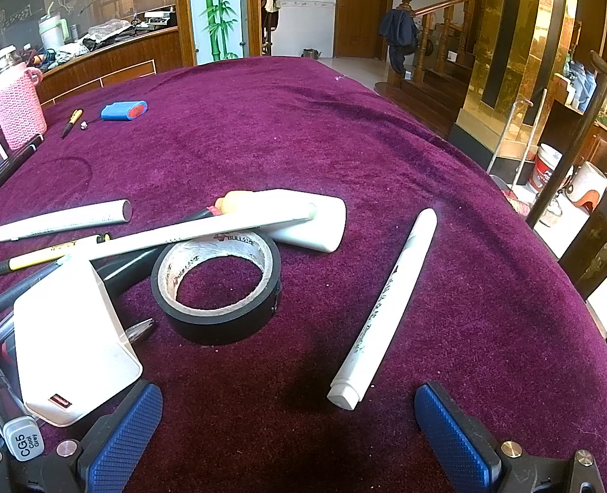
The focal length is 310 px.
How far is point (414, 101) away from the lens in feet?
8.235

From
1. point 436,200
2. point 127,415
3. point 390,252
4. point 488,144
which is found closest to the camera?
point 127,415

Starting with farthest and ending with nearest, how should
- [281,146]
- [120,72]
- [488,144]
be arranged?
1. [488,144]
2. [120,72]
3. [281,146]

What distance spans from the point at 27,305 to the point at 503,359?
0.221m

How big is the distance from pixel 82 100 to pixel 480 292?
0.683 metres

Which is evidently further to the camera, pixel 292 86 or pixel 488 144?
pixel 488 144

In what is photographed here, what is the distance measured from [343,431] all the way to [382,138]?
248mm

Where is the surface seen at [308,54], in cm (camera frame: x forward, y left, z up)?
(387.6, -10.5, 287.3)

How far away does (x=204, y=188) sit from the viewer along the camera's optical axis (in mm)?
201

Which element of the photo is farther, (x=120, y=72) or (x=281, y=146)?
(x=120, y=72)

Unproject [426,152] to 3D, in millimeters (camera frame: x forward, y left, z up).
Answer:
(240, -105, 83)

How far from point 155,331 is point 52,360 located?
0.053m

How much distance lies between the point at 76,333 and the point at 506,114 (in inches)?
82.30

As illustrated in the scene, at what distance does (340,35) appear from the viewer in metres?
3.836

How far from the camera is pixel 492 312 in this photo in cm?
13.6

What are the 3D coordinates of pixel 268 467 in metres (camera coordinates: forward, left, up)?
(0.086, 0.011, -0.077)

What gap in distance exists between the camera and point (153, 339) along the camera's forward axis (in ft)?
0.392

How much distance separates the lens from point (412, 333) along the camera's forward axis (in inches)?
5.00

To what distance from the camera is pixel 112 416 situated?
0.070m

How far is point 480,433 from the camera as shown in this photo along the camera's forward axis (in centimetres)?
6.6

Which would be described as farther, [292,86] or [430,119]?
[430,119]

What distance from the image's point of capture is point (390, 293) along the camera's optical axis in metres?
0.131

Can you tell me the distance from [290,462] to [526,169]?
90.45 inches
